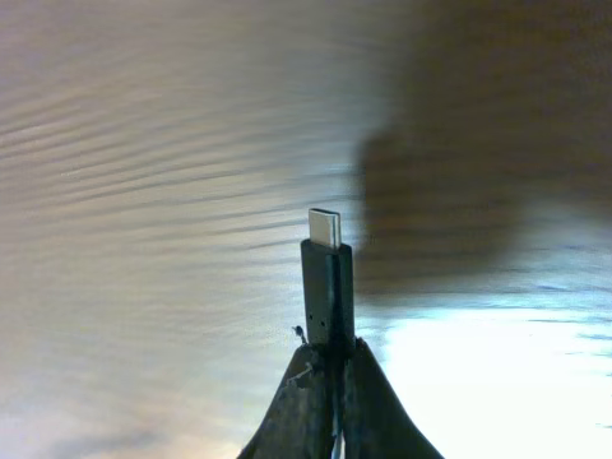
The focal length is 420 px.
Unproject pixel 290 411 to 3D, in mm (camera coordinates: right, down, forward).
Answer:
(-2, 29, 66)

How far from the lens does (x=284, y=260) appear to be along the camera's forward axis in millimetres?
123

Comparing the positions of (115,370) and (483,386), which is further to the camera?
(115,370)

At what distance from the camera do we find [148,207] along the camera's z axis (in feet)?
0.459

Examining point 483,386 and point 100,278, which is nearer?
point 483,386

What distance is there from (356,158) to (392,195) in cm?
1.3

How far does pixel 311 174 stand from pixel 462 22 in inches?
1.92

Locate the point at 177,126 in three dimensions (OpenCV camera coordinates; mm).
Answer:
(-37, -30, 122)

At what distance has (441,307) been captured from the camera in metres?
0.107

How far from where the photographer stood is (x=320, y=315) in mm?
88

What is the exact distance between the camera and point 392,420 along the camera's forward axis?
6.1 centimetres

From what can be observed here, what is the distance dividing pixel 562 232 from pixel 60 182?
6.38 inches

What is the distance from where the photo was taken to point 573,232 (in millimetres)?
87

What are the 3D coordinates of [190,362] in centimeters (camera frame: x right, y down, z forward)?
(-4.4, 5.1, 16.1)

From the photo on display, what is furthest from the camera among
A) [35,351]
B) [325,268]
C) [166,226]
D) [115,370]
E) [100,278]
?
[35,351]

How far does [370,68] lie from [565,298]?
0.069m

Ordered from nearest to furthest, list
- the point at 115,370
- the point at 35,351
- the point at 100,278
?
the point at 100,278
the point at 115,370
the point at 35,351

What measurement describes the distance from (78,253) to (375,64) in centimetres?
13.7

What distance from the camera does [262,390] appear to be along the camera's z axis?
0.490ft

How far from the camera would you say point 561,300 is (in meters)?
0.093

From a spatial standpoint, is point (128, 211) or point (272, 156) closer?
point (272, 156)

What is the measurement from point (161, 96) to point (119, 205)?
0.046m

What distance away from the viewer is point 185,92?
0.117 m
